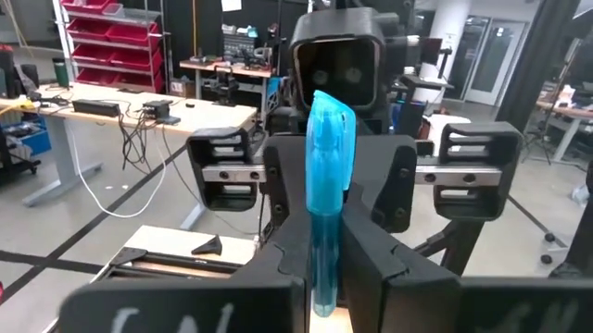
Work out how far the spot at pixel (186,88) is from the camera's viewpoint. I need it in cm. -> Approximately 474 centimetres.
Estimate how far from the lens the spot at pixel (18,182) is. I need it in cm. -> Approximately 251 centimetres.
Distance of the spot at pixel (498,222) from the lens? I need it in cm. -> Approximately 286 centimetres.
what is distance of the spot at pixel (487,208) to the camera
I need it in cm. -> Approximately 18 centimetres.
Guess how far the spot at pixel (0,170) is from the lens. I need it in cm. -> Approximately 241 centimetres.
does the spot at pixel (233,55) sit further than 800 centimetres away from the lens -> No.
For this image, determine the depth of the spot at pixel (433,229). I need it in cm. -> Approximately 269 centimetres.
